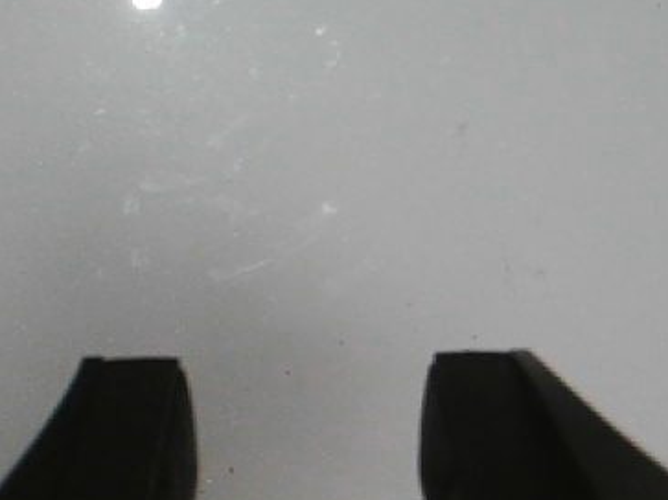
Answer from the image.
Between pixel (x=626, y=92) and pixel (x=275, y=416), the one closer to the camera is pixel (x=275, y=416).
Relative to the camera, pixel (x=241, y=131) sits at a depth of 13.3 inches.
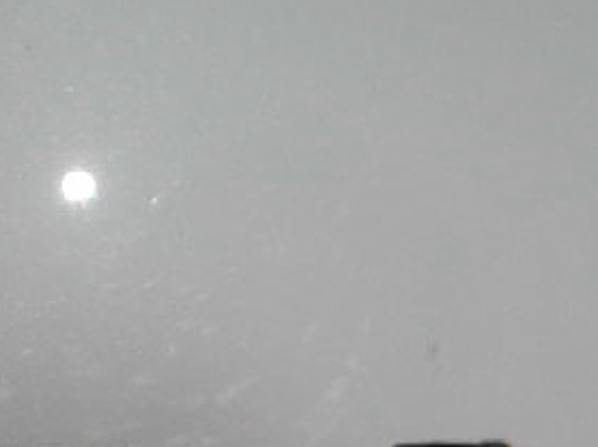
Relative to the camera, pixel (x=130, y=194) sits at a depth of 15.2 inches.
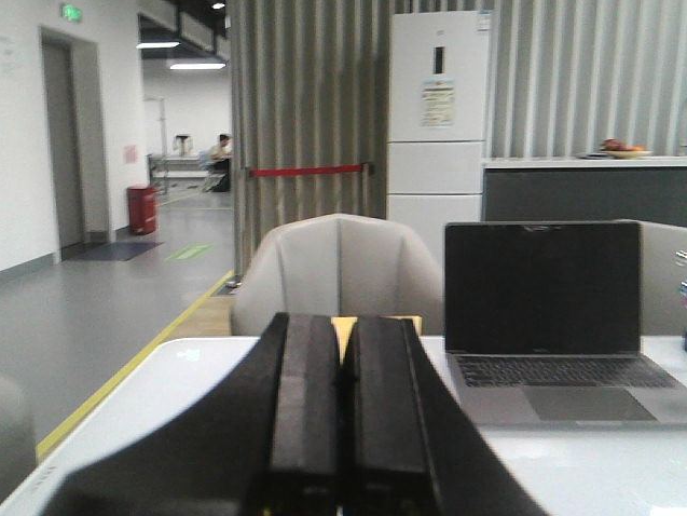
Relative to the camera, pixel (x=268, y=485) sits at a depth of 2.9 inches.
